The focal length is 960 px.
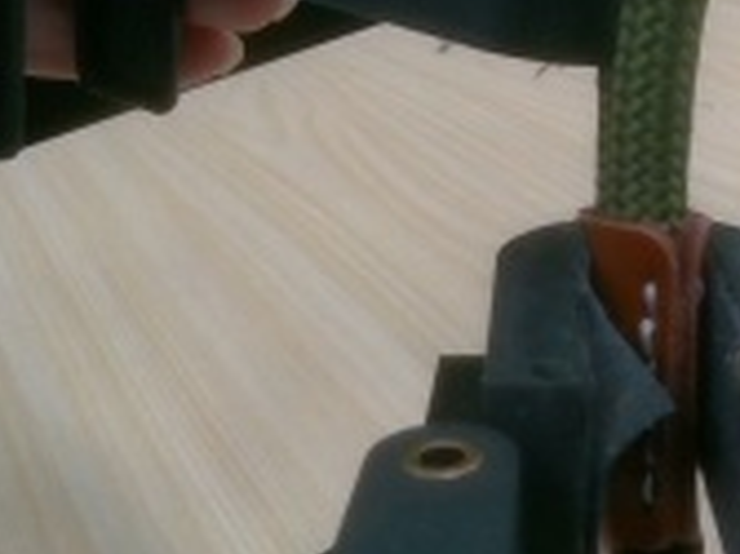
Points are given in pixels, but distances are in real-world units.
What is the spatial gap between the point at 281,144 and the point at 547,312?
0.36 m

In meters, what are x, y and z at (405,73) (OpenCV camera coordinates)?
(0.018, -0.098, 0.464)

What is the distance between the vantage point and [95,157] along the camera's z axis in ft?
1.46

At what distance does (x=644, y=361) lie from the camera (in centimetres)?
8.8

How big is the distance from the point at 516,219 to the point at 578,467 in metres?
0.29

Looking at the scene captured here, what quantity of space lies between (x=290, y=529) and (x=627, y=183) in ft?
0.66

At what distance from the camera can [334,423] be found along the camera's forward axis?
293 millimetres

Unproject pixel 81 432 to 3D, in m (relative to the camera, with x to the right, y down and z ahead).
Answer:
(-0.084, 0.046, 0.310)

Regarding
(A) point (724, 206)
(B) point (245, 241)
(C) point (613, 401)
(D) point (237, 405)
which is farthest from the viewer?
(B) point (245, 241)

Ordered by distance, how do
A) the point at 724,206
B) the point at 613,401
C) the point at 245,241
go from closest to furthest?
the point at 613,401
the point at 724,206
the point at 245,241

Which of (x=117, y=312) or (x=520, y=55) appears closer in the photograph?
(x=520, y=55)

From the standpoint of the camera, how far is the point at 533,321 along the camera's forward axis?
0.08 meters

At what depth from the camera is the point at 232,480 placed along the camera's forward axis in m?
0.28

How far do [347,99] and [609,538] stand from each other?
0.38 meters

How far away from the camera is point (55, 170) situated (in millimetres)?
442

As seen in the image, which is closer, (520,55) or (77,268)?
(520,55)

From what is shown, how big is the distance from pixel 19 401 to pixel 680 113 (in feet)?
0.94

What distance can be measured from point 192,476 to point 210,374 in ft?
0.14

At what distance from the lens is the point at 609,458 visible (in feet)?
0.27

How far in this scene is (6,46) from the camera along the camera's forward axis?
0.366 ft

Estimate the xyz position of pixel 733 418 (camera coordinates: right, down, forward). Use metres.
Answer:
(0.031, 0.012, 0.078)

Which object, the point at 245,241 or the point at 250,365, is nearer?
the point at 250,365

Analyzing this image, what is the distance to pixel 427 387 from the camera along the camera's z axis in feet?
0.97
